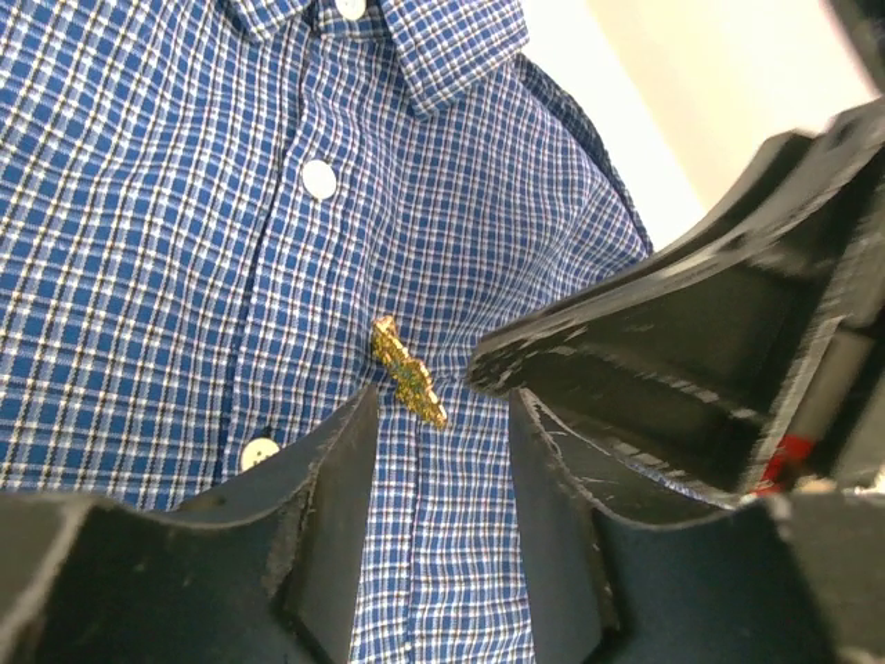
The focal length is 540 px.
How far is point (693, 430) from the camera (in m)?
0.153
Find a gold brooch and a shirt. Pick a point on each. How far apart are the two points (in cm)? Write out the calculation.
Gold brooch: pixel (416, 393), depth ≈ 18.4 cm
Shirt: pixel (191, 300), depth ≈ 15.2 cm
Gap in the image plane ≈ 6.9 cm
Depth gap = 18.4 - 15.2 = 3.2 cm
Straight-line distance = sqrt(gap in the image plane^2 + depth gap^2) = sqrt(6.9^2 + 3.2^2) = 7.6 cm
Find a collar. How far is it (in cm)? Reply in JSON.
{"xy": [450, 42], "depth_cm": 21.2}
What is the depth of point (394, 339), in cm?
18.3
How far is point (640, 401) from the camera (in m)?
0.154
